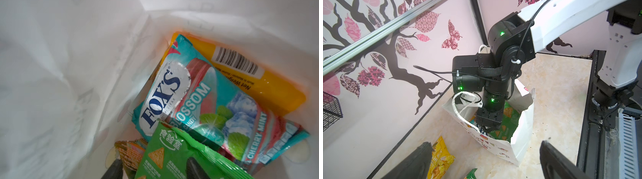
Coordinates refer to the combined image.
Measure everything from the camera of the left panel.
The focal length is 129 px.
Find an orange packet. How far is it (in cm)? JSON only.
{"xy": [263, 82], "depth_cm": 12.0}
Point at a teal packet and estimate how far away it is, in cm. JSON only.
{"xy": [204, 102], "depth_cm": 12.0}
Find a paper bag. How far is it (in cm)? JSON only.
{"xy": [55, 82], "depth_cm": 5.2}
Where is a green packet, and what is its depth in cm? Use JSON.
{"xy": [164, 171], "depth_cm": 13.5}
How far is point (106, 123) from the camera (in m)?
0.119
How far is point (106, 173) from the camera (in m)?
0.078
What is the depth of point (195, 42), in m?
0.126
